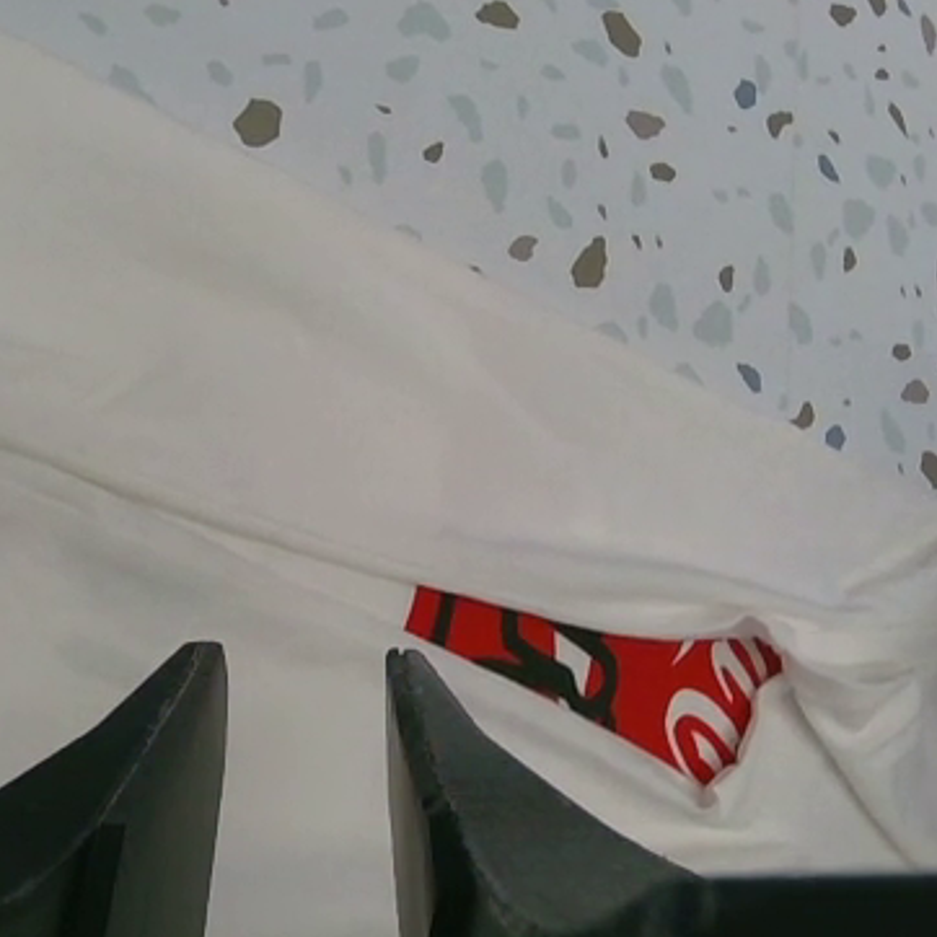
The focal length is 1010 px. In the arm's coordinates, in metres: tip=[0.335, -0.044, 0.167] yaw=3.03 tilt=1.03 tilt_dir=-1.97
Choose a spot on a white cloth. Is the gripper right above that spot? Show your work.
White cloth: pixel (45, 397)
Spot straight below the gripper: (84, 644)
Offset right in the picture ≈ -0.013 m
Offset up in the picture ≈ 0.071 m
Picture right, in the arm's axes = (cos(yaw), sin(yaw)) = (cos(3.03), sin(3.03)) = (-0.994, 0.111)
Picture up, in the arm's axes = (-sin(yaw), cos(yaw)) = (-0.111, -0.994)
Move = offset right × picture right + offset up × picture up = -0.013 × (-0.994, 0.111) + 0.071 × (-0.111, -0.994) = (0.005, -0.072) m
Goal = tip + move = (0.335, -0.044) + (0.005, -0.072) = (0.340, -0.116) m
Distance to move = √(0.005² + (-0.072)²) = 0.072 m
Lined up (within 0.02 m)? 0.072 ≥ 0.02, so no
